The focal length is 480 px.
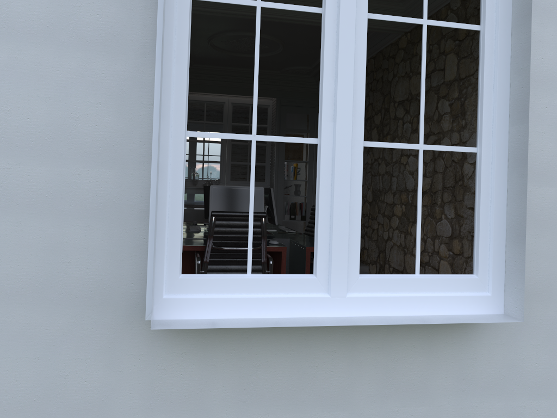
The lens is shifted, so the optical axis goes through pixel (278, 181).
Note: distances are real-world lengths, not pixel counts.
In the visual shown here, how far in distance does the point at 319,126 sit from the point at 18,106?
1.19 m

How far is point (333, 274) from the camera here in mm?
1974

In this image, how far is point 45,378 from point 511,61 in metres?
2.35

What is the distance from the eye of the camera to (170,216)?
6.12 feet

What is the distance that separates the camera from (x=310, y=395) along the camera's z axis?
209 cm

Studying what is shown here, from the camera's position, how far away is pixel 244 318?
1898 mm

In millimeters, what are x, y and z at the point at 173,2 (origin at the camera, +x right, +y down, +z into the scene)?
(-407, -692, 1861)

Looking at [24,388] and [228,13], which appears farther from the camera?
[228,13]

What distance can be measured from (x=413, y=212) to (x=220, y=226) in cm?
188

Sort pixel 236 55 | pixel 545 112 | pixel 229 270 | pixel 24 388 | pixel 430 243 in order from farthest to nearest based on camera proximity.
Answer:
pixel 236 55, pixel 430 243, pixel 229 270, pixel 545 112, pixel 24 388

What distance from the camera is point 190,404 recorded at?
1.99 metres

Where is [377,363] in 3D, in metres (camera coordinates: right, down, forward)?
(0.44, 0.81, 2.15)

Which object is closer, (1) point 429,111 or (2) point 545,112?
(2) point 545,112

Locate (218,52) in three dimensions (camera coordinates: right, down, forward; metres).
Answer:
(-0.80, -1.73, 6.42)

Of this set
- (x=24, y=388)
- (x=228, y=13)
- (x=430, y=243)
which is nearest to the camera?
(x=24, y=388)

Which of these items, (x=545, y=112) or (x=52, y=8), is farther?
(x=545, y=112)

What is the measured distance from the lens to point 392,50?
16.5ft

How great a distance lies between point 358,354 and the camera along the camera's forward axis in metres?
2.13

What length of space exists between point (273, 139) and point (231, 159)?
19.6 ft

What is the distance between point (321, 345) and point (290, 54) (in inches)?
194

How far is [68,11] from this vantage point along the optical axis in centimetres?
191

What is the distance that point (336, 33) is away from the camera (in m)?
2.00

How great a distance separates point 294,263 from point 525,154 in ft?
8.71
